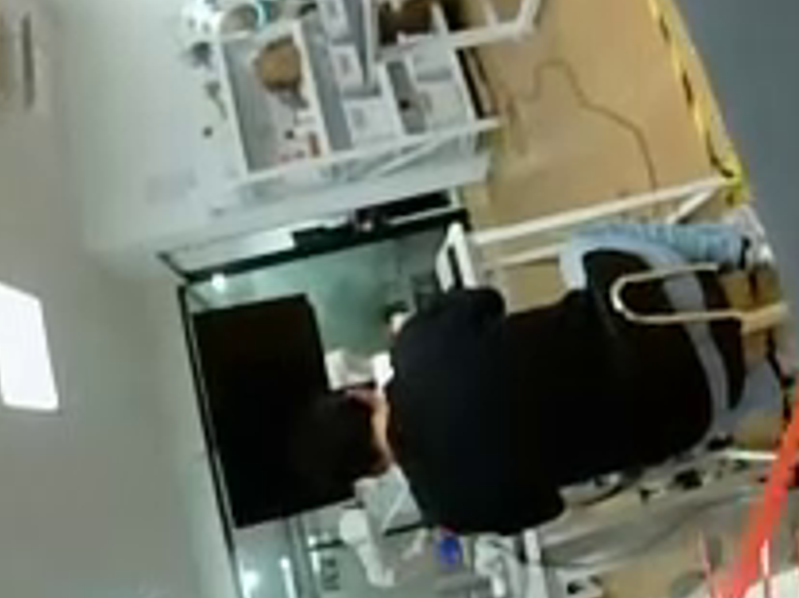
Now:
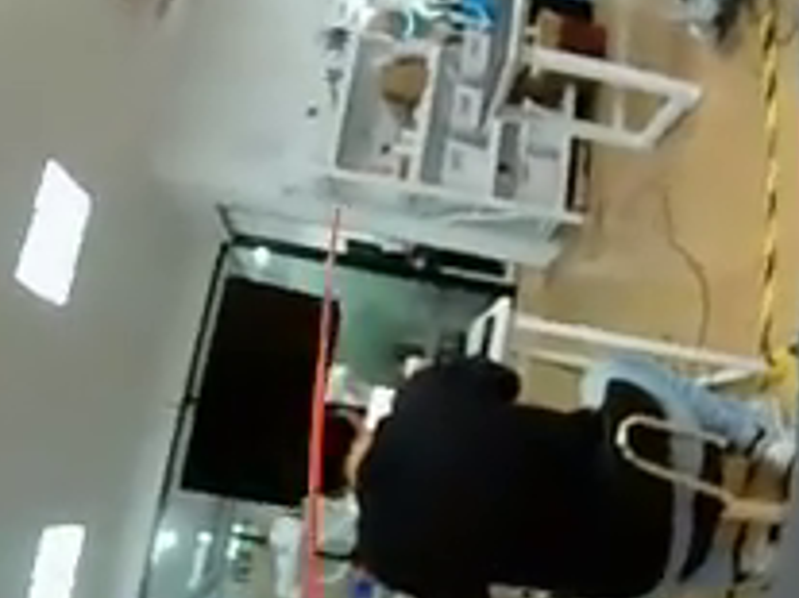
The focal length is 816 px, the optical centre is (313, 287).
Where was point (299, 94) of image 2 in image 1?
[188, 120]
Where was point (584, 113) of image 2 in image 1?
[457, 24]
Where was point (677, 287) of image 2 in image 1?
[612, 144]
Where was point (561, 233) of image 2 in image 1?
[484, 142]
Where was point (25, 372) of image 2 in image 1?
[48, 485]
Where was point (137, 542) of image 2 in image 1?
[224, 593]
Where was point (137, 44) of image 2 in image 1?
[18, 139]
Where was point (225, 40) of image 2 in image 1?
[99, 100]
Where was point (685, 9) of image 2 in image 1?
out of view
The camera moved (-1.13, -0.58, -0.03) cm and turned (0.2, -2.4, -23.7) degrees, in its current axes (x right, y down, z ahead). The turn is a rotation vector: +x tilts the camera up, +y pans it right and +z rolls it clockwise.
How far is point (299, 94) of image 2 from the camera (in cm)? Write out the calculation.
In image 1: (188, 120)
Lens distortion: small
With the camera's turn undone = (188, 120) rotated by (-0.2, 2.4, 23.7) degrees = (298, 94)
Shift in x = 298 - 299 = -1 px, too small to triangulate
Estimated depth: about 489.6 cm
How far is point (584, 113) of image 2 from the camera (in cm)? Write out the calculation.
In image 1: (457, 24)
Lens distortion: too large to triangulate
Estimated depth: about 453.7 cm
